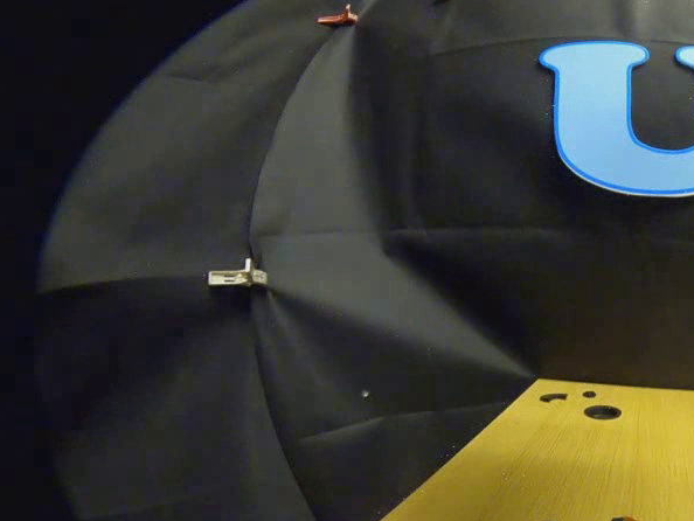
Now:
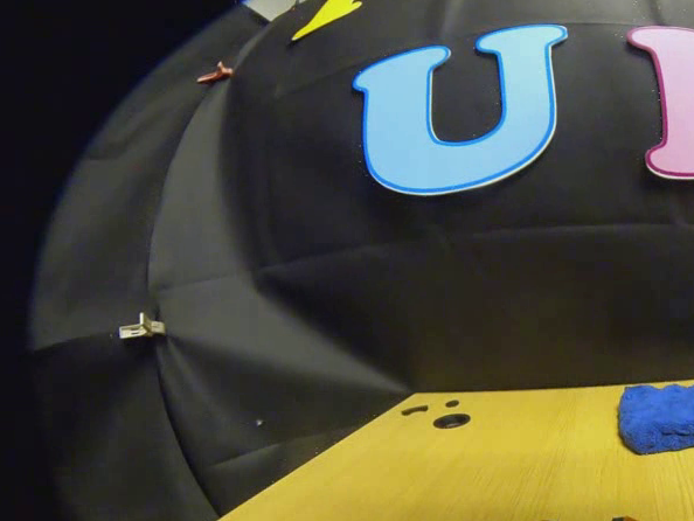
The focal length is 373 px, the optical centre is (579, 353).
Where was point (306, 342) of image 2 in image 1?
[435, 315]
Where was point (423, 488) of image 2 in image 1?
[626, 478]
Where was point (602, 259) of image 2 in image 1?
out of view
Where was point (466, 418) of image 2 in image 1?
[616, 411]
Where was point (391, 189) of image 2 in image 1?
[585, 180]
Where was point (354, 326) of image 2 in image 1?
[500, 306]
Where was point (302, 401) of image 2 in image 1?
[418, 375]
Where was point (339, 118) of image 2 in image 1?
[517, 92]
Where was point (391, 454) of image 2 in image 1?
[565, 442]
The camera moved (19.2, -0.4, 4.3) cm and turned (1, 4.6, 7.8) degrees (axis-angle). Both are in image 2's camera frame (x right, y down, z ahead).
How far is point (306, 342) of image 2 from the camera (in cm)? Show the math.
In image 1: (435, 315)
Lens distortion: too large to triangulate
Depth ≈ 55.4 cm
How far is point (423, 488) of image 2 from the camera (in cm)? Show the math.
In image 1: (626, 478)
Lens distortion: too large to triangulate
Depth ≈ 32.2 cm
